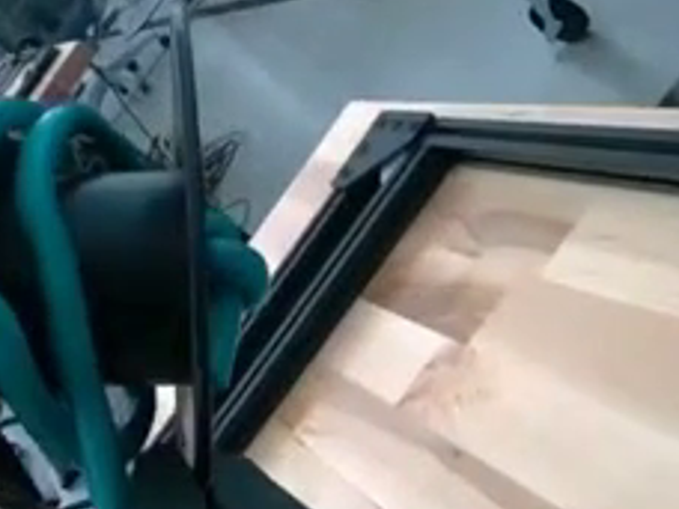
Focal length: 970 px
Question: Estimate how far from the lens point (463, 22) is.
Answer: approx. 8.6 feet

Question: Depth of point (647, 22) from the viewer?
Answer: approx. 6.7 feet

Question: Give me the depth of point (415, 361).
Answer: approx. 1.7 feet

